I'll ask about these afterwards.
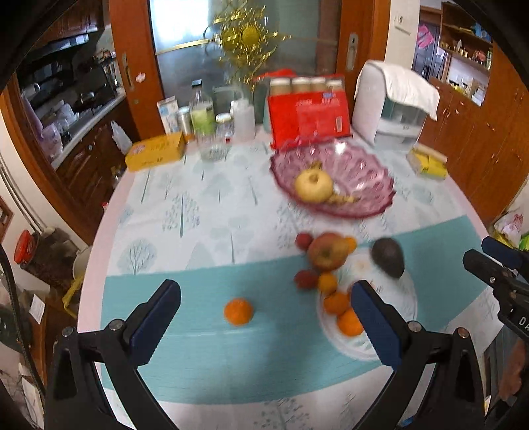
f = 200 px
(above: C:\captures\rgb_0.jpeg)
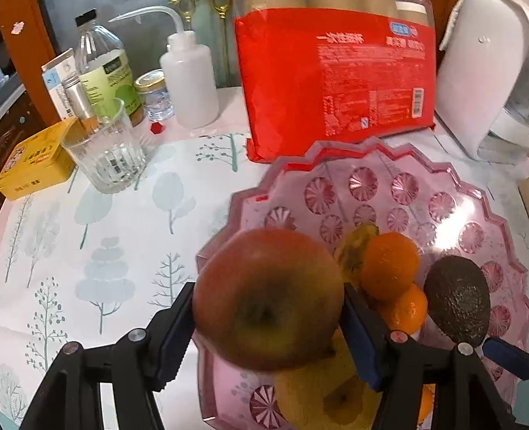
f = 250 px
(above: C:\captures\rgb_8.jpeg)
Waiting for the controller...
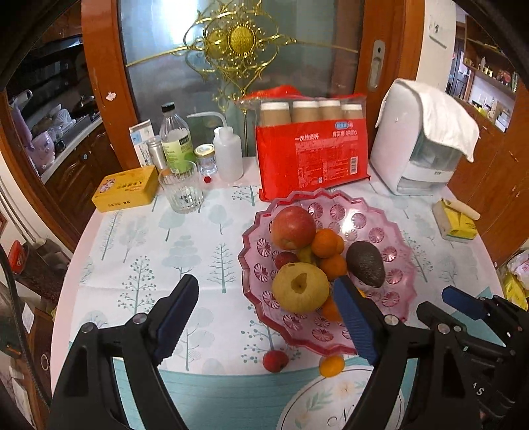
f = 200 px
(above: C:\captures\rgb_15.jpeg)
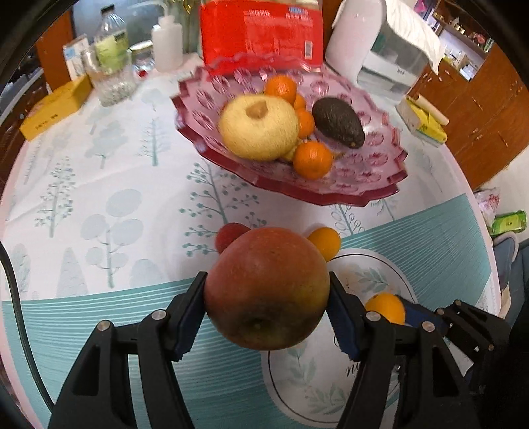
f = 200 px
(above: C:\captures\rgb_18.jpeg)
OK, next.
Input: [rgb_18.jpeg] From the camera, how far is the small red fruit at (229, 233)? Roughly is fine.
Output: 159 mm
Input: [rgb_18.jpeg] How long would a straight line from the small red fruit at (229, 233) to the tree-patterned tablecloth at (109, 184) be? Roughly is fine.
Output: 162 mm
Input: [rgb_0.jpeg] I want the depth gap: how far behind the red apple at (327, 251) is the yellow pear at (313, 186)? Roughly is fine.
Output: 57 mm
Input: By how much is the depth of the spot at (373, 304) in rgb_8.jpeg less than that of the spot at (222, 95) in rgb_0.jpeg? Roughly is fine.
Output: 382 mm
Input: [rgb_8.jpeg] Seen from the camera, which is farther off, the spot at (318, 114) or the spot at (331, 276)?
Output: The spot at (318, 114)
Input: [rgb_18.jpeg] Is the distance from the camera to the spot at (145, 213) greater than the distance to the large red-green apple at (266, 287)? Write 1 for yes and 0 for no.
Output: 1
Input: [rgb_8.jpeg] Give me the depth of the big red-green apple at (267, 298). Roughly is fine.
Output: 81 mm
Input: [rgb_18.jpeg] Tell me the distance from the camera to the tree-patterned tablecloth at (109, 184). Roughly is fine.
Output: 184 mm
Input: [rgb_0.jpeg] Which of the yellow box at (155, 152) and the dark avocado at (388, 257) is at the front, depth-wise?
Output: The dark avocado
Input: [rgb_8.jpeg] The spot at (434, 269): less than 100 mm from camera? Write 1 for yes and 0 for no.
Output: 0
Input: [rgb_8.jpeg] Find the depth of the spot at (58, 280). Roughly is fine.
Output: 191 mm
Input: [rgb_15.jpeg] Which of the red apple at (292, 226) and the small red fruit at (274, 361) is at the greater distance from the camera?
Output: The red apple
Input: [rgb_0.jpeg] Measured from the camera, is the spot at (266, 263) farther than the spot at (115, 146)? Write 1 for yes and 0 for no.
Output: 0
